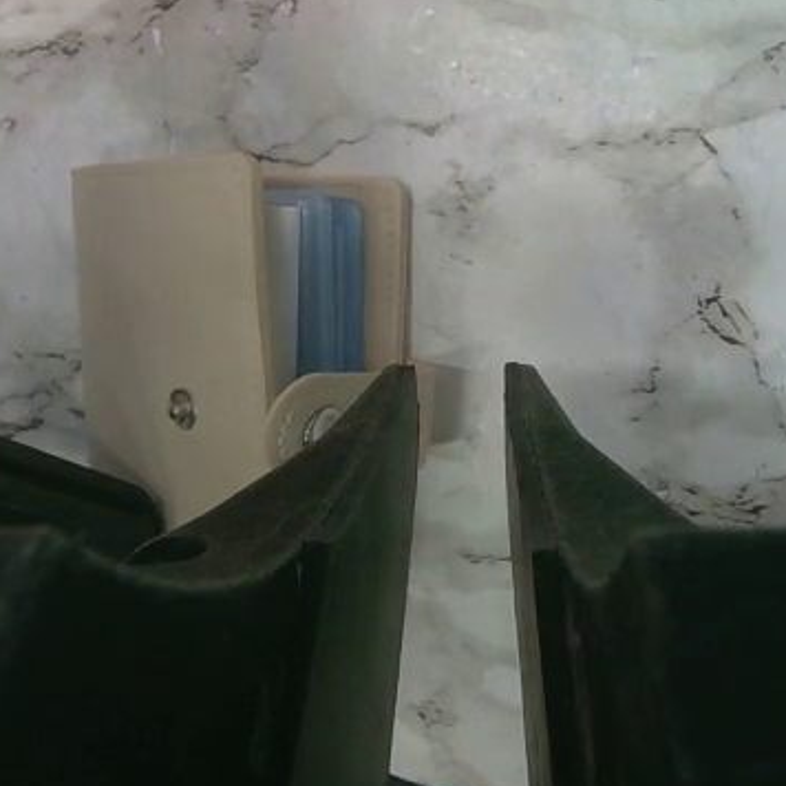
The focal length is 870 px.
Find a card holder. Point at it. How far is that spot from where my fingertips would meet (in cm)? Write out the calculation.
Where the fingertips would meet: pixel (458, 389), depth ≈ 14.9 cm
Card holder: pixel (190, 411), depth ≈ 18.0 cm
Forward = object depth − fingertip depth = 18.0 − 14.9 = 3.1 cm
Right of the fingertips ≈ -5.7 cm
Down from the fingertips ≈ 0.9 cm
Straight-line distance = √(forward² + right² + down²) = √(3.1² + (-5.7)² + 0.9²) = 6.6 cm
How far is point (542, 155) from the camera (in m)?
0.185
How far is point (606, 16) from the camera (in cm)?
17.8
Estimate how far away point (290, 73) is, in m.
0.200
